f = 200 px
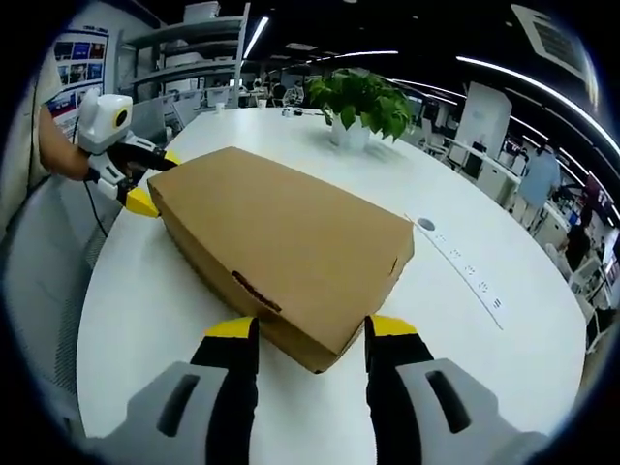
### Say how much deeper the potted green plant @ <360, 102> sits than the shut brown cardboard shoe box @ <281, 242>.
37.6 centimetres

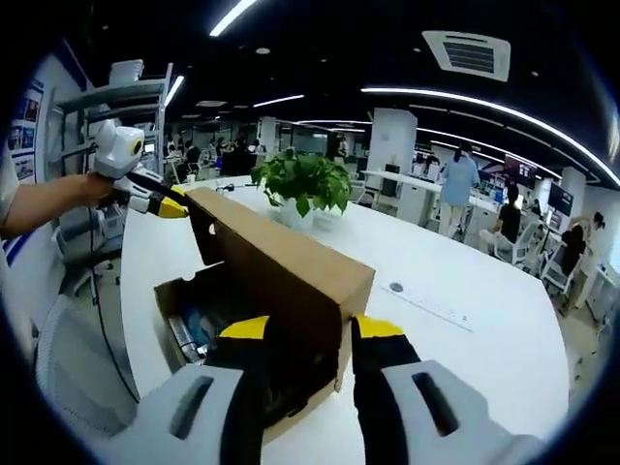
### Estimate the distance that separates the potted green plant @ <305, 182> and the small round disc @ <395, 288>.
42.4 centimetres

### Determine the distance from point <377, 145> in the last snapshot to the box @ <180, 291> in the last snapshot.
593.0 centimetres

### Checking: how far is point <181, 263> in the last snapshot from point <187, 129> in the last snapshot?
668.3 centimetres

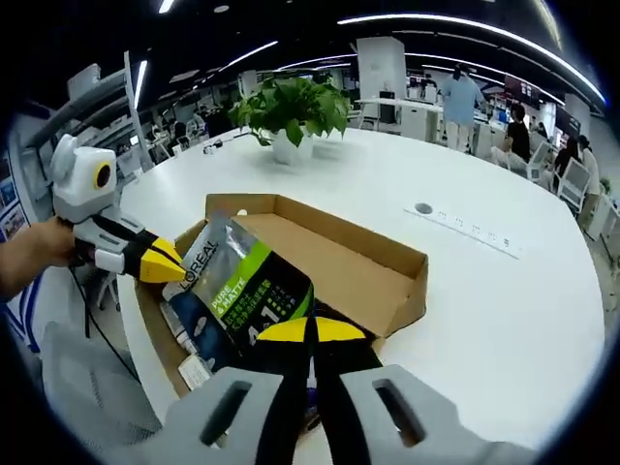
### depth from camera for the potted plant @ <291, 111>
50.2 centimetres

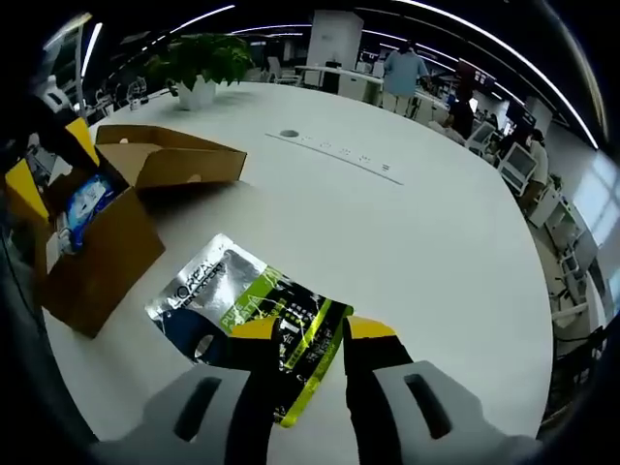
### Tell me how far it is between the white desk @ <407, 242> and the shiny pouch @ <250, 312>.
19.6 centimetres

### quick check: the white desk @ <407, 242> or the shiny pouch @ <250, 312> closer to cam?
The shiny pouch

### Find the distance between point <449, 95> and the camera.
330.9 centimetres

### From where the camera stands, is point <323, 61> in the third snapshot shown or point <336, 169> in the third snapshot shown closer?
Point <336, 169> in the third snapshot shown

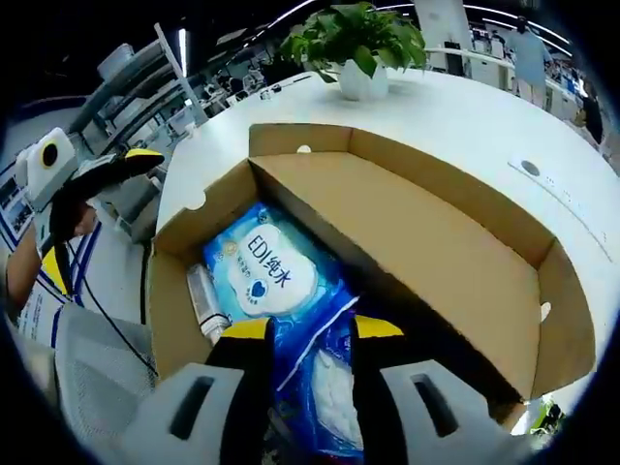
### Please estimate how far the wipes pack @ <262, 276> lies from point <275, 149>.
13.8 centimetres

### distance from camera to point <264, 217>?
22.5 centimetres

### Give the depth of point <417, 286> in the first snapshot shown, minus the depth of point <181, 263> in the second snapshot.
-24.6 centimetres

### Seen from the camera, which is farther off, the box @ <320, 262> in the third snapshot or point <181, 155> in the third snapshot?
Point <181, 155> in the third snapshot

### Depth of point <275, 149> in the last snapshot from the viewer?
21.5 centimetres

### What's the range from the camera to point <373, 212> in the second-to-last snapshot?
26.5 centimetres

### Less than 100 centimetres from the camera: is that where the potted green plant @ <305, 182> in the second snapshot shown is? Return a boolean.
True

